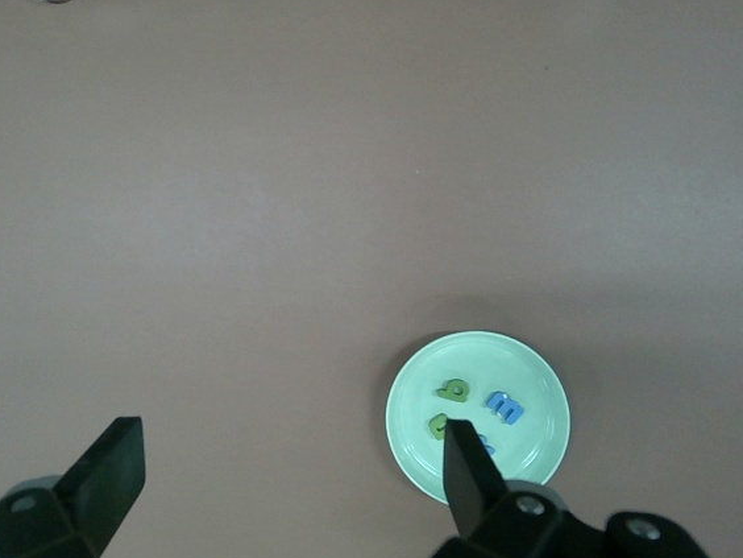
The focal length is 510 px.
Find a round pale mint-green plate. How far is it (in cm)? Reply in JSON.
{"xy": [493, 362], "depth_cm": 58.5}
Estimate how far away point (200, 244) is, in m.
0.622
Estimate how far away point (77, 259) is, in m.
0.636
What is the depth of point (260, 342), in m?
0.615
